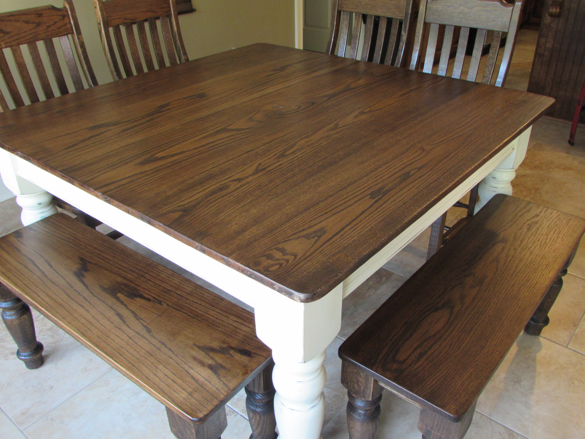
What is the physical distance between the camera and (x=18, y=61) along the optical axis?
1.58 m

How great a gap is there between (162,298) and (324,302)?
0.48 m

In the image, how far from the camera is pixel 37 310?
113 centimetres

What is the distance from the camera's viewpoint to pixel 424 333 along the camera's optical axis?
1.03 metres

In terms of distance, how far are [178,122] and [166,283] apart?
0.46 m

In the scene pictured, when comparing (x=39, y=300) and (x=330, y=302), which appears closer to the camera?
(x=330, y=302)

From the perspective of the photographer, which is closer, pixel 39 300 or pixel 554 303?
pixel 39 300

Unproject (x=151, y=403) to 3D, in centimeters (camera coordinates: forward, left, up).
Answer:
(145, 44, -57)

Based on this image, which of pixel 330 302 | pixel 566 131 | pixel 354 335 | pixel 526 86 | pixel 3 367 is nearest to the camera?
pixel 330 302

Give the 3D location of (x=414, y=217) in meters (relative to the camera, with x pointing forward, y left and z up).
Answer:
(0.90, -0.23, 0.00)

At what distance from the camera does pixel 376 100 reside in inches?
57.2

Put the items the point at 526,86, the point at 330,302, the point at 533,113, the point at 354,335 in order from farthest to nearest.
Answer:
the point at 526,86, the point at 533,113, the point at 354,335, the point at 330,302

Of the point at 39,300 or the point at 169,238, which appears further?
the point at 39,300

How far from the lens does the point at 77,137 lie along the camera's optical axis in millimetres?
1240

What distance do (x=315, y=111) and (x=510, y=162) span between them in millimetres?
647

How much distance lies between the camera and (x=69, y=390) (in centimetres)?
149

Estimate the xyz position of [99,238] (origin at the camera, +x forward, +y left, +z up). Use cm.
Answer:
(138, 57, -6)

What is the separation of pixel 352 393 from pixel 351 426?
0.37 feet

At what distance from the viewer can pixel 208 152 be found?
3.76ft

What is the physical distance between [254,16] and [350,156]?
289cm

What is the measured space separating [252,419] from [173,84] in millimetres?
1126

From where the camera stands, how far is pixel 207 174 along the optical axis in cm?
105

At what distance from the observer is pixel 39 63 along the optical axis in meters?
1.62
